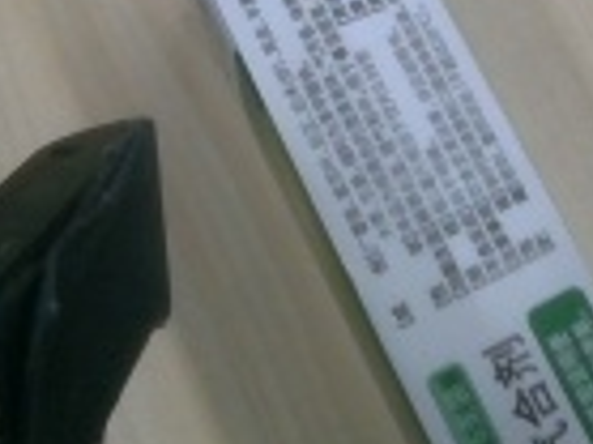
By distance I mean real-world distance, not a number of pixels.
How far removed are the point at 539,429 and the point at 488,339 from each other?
12 millimetres

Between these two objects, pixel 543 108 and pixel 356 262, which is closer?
pixel 356 262

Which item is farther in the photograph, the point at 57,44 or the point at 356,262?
the point at 57,44

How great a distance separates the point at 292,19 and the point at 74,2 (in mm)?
113

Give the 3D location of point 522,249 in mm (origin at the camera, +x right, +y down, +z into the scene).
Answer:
(27, 3, 111)

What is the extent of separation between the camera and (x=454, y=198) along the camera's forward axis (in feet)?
0.37

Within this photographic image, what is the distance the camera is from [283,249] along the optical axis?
8.05 inches

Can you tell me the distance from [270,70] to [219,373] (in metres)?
0.10

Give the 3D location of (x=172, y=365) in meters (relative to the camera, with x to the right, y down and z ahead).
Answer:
(-0.025, 0.029, 0.201)

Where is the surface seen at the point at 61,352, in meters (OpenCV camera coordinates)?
(-0.018, 0.010, 0.078)

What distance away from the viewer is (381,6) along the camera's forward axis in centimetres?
11.5

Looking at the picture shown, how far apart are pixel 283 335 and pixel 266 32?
0.10 meters

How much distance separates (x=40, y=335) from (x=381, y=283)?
47mm

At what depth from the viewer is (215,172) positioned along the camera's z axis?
207mm

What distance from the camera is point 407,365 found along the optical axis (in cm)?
10.9

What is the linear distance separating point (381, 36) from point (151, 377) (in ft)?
0.36

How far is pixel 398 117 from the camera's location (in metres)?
0.11

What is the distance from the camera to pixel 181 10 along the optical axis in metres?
0.21

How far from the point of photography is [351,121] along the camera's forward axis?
0.372 ft

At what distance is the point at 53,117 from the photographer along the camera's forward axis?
20.9 centimetres
